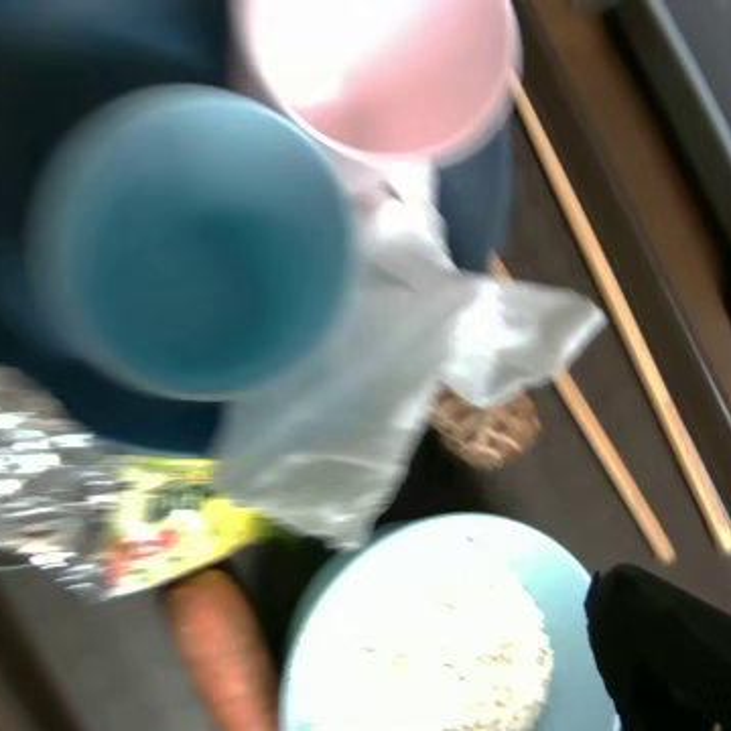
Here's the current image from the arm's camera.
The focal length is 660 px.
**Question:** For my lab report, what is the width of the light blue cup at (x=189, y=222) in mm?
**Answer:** 75

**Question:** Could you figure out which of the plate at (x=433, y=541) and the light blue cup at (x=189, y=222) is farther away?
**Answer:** plate

